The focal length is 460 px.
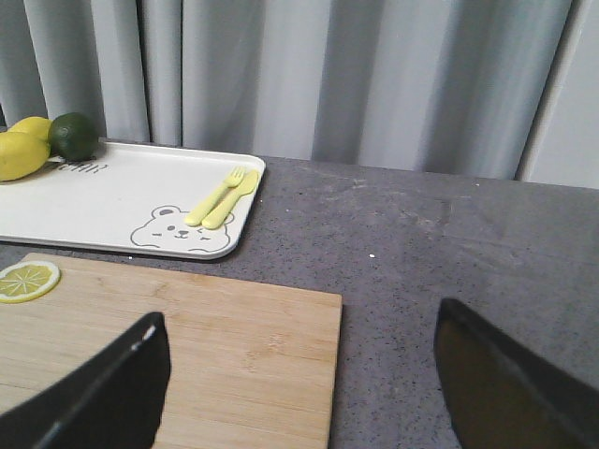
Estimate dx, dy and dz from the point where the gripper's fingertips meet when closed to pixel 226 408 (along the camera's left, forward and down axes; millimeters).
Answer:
(54, 221, 110)

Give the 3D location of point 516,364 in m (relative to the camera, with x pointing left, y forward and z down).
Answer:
(-0.039, 0.083, 0.027)

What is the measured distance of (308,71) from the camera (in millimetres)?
704

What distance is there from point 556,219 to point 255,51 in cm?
49.9

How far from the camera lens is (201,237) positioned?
1.783ft

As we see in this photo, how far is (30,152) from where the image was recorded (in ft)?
2.036

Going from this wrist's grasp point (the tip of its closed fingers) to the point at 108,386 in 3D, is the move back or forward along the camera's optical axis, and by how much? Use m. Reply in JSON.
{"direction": "back", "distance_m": 0.034}

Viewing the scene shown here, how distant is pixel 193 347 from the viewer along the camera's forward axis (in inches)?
15.12

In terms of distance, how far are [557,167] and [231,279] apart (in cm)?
53.9

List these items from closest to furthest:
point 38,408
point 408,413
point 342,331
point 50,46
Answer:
point 38,408, point 408,413, point 342,331, point 50,46

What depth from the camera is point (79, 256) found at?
0.503 m

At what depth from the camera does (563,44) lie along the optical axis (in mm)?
634

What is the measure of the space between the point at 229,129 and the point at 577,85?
52.5 centimetres

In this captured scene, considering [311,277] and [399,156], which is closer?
[311,277]

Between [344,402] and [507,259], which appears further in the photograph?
[507,259]

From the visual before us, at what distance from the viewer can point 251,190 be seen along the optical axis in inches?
25.11

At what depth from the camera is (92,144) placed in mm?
686

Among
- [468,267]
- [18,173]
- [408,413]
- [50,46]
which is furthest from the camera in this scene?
[50,46]

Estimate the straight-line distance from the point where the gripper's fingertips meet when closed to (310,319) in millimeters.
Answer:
309

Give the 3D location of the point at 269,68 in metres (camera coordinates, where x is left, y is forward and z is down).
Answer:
(0.043, 0.725, -0.227)

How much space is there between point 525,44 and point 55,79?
0.712 m

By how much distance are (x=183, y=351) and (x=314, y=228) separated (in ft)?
0.817

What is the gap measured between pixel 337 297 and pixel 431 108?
15.39 inches

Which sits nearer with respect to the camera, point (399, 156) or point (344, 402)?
point (344, 402)

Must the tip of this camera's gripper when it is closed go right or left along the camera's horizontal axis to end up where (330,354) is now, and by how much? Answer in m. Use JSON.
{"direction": "right", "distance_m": 0.026}

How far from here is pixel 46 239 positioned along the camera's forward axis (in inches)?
20.09

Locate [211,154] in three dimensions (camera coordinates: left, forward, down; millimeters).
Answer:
(134, 724, -93)
